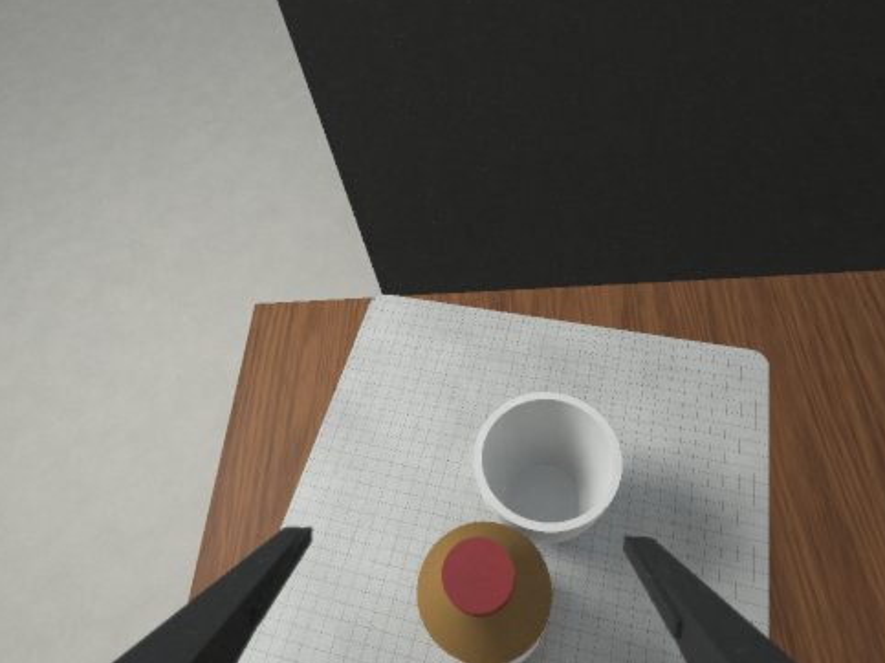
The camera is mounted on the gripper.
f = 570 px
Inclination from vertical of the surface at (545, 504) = 90 degrees
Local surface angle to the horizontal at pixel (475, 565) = 0 degrees
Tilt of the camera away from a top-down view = 34 degrees
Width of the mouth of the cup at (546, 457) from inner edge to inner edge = 0.07 meters
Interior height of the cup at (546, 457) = 0.08 meters
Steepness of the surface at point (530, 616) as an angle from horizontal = 54 degrees
